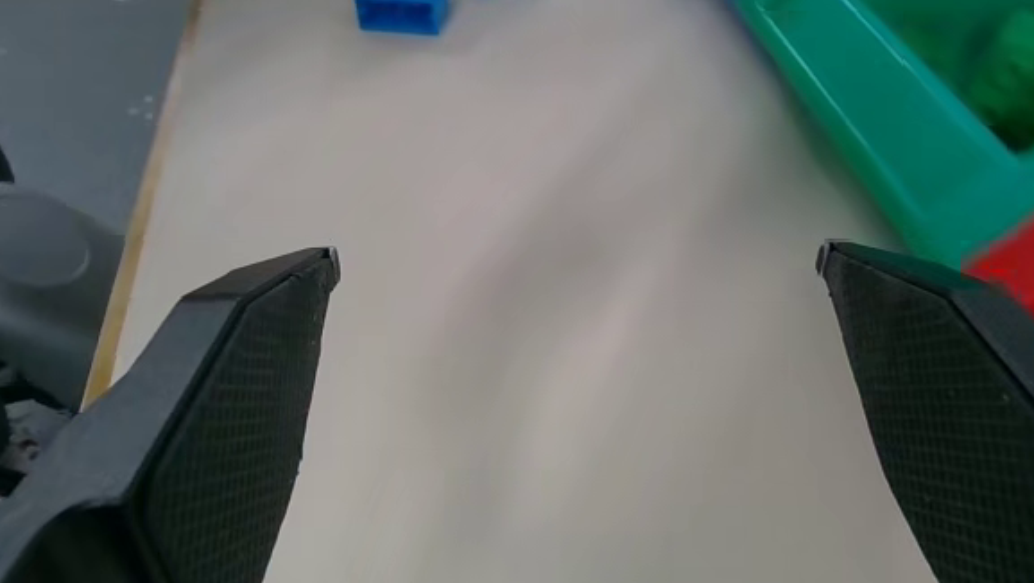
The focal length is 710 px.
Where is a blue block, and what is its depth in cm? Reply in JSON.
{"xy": [405, 4], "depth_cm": 26.3}
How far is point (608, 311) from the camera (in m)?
0.187
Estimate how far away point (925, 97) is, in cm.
17.7
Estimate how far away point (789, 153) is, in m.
0.222
